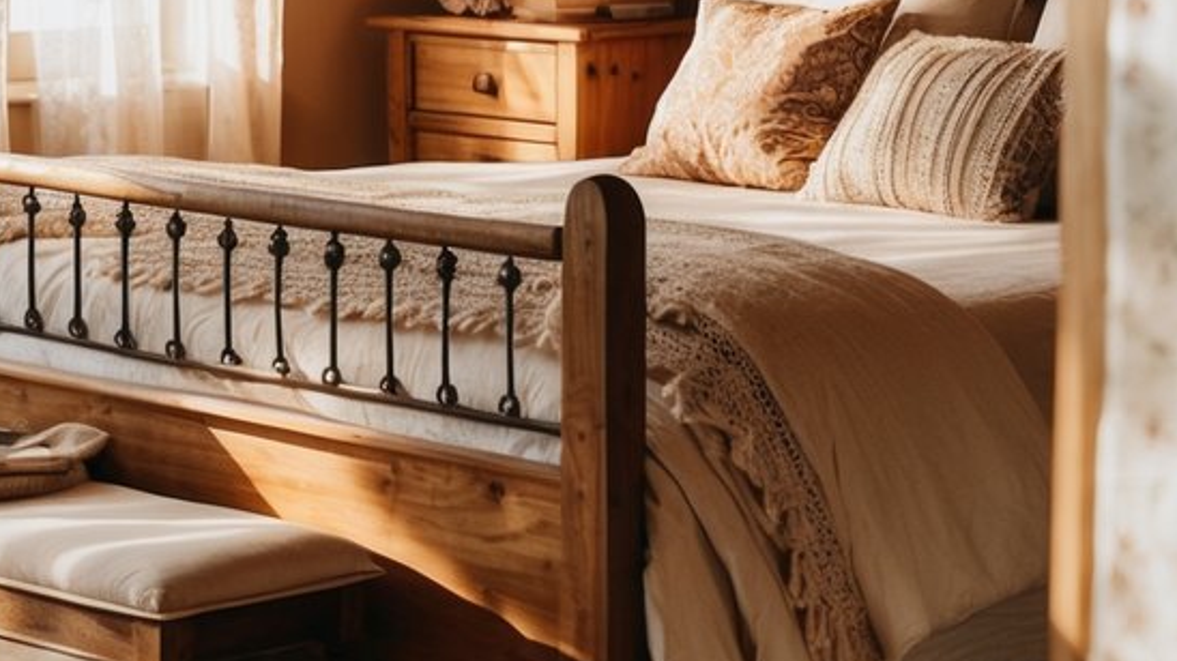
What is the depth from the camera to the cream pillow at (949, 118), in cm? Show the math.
Edges: (805, 182), (1056, 180)
Physical size across the view ≈ 37.6 cm
Size in pixels = √((1056 − 805)² + (182 − 180)²) = 251 px
Focal length ≈ 3180 px
Depth = focal length × physical size / size in pixels = 3180 × 37.6 / 251 = 476.4 cm
